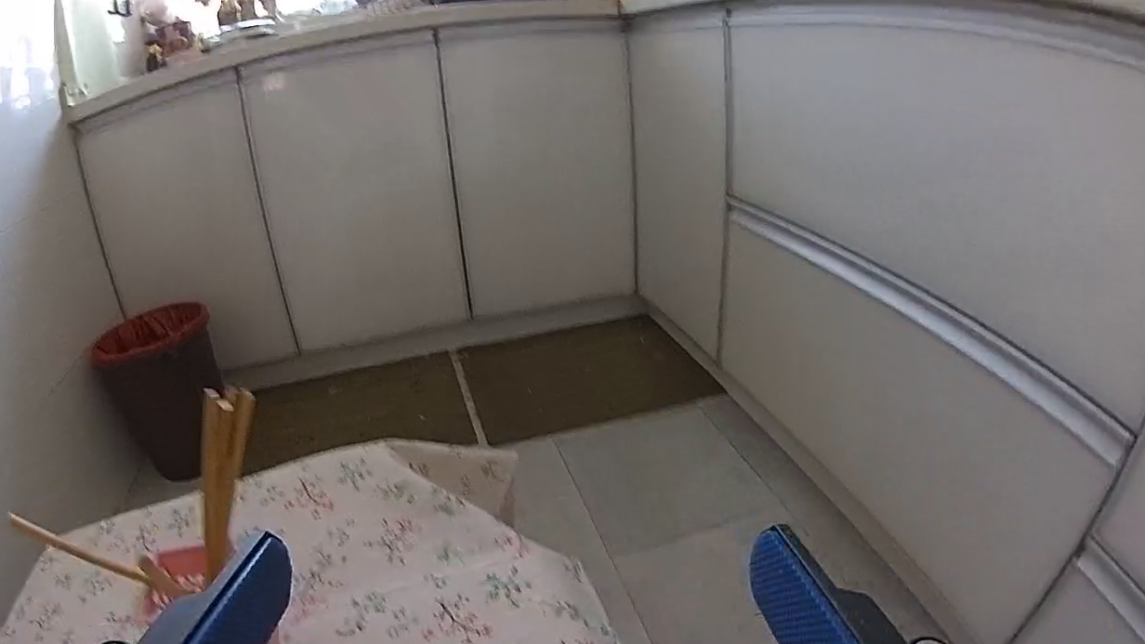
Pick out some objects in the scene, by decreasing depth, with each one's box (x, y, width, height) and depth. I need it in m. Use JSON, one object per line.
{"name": "brown floor mat", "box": [460, 317, 261, 128], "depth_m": 1.209}
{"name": "brown floor mat", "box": [244, 354, 232, 119], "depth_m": 1.204}
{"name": "brown trash can", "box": [90, 303, 132, 178], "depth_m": 0.882}
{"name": "wooden chopstick", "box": [218, 389, 38, 154], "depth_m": 0.372}
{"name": "wooden chopstick", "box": [203, 389, 31, 192], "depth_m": 0.363}

